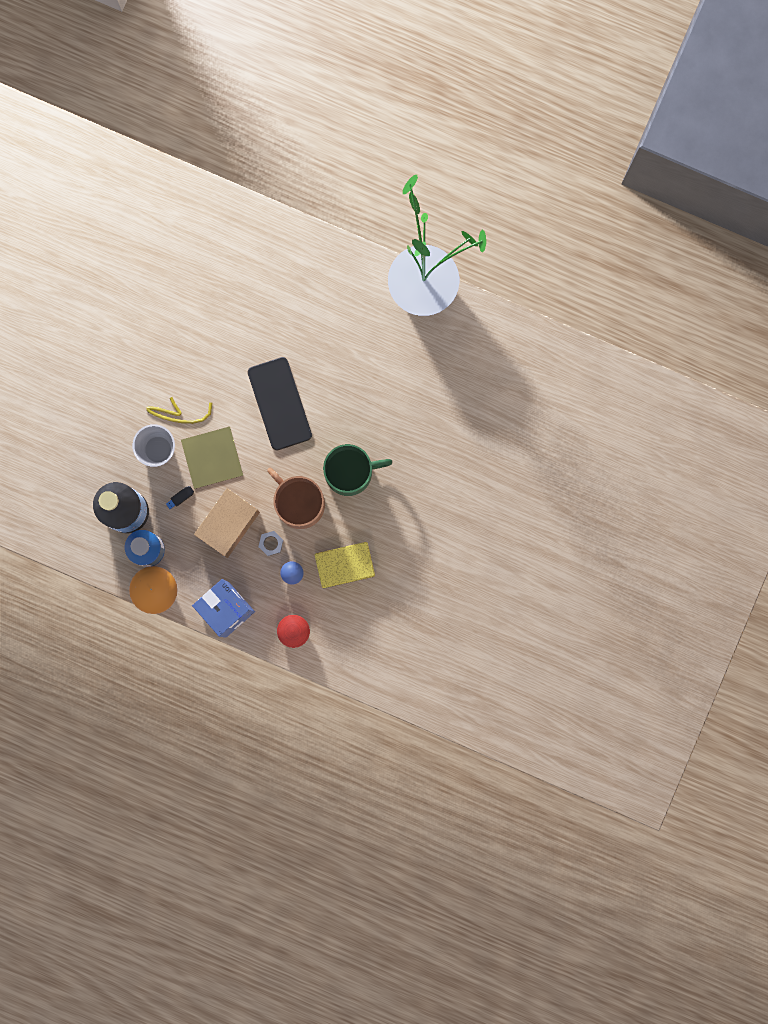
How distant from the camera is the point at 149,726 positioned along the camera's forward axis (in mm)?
5253

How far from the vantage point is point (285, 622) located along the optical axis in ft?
14.013

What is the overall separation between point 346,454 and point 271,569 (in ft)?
0.780

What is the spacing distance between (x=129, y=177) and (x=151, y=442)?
466mm

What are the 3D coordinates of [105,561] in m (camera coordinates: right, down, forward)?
(-0.482, 0.086, 4.327)

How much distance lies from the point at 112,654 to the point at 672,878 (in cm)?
126.5

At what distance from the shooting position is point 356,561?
429.4cm

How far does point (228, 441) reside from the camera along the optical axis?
14.223 ft

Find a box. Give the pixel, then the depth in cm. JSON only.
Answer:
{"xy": [227, 523], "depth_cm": 424.7}

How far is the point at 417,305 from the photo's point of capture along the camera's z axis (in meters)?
4.243

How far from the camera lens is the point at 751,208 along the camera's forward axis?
5036 millimetres

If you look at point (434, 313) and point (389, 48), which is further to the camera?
point (389, 48)

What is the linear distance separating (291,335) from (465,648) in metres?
0.622

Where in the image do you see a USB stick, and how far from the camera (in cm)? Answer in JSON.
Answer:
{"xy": [180, 497], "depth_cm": 432.4}

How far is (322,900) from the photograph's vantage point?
17.164ft

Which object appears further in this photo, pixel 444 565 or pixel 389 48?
pixel 389 48

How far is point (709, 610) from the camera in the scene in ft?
14.177

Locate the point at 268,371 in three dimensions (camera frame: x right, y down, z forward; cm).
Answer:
(-20.0, -24.4, 433.8)

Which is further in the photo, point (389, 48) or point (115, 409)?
point (389, 48)
